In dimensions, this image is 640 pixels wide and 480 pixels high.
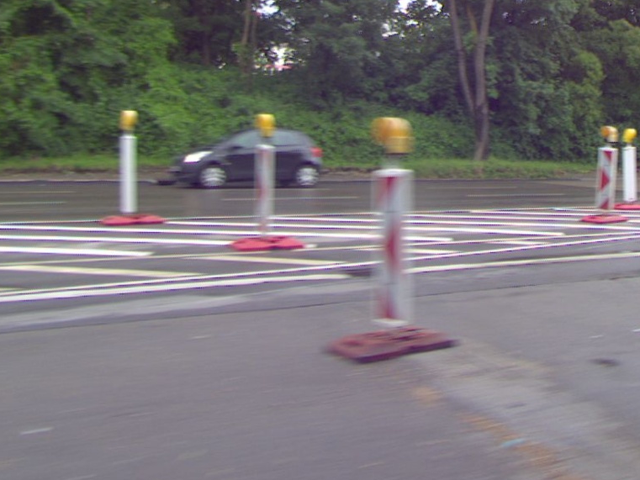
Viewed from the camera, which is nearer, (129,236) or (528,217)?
(129,236)

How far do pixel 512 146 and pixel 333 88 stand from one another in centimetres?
720

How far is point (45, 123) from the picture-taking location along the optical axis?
23.7 meters

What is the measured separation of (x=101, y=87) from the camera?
2488 centimetres

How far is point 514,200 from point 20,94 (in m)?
13.3

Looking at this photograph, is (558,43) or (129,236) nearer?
(129,236)

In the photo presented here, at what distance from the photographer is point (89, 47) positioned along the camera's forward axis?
24303 millimetres

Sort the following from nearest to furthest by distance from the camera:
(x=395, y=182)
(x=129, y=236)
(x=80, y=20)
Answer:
(x=395, y=182), (x=129, y=236), (x=80, y=20)

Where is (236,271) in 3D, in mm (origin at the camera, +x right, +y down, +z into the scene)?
(-849, 309, 9006)

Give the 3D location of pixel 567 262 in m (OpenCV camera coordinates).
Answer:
(2.90, 0.27, 9.51)

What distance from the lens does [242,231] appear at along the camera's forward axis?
11.2 metres

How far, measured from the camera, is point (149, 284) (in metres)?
8.20

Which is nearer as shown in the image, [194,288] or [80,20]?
[194,288]

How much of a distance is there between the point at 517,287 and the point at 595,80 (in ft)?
102

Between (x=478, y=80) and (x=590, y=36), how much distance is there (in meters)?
9.81

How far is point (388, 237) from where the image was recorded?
599cm

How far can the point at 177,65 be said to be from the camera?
28.6 meters

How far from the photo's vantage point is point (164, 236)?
1081cm

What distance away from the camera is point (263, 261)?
10473 mm

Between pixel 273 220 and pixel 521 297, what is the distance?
18.4 feet

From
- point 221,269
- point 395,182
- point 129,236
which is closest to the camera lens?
point 395,182

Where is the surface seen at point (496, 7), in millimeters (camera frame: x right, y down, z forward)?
(6699, -8465, 30293)

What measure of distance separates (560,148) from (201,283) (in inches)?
1008
